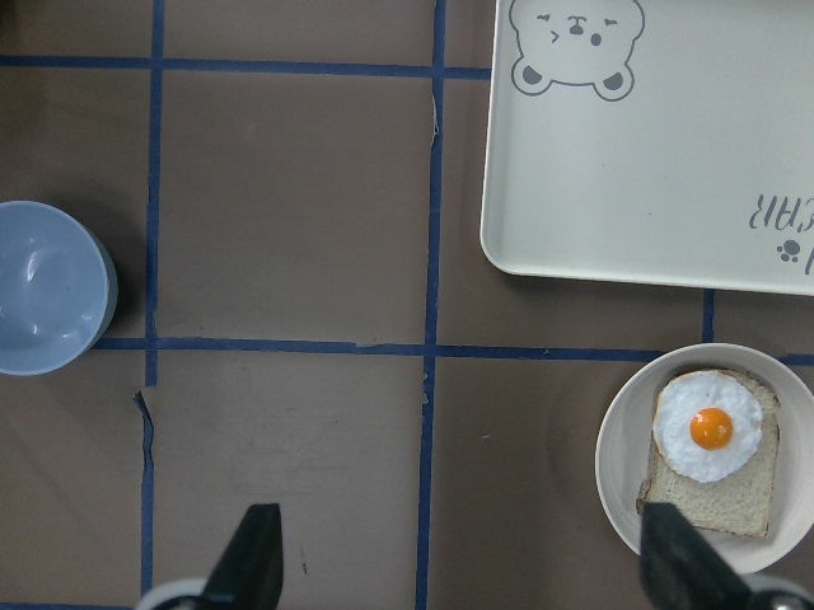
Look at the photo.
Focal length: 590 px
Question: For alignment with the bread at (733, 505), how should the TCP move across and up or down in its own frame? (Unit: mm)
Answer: right: 259, down: 144

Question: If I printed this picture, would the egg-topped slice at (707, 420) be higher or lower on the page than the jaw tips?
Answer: higher

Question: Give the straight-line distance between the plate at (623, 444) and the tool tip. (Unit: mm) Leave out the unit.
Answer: 387

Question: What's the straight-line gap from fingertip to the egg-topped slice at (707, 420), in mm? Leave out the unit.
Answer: 395

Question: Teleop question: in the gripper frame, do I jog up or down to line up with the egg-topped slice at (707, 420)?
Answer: down

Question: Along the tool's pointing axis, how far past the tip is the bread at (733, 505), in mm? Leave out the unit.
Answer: 321

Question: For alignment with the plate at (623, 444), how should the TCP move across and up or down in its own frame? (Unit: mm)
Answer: right: 170, down: 96

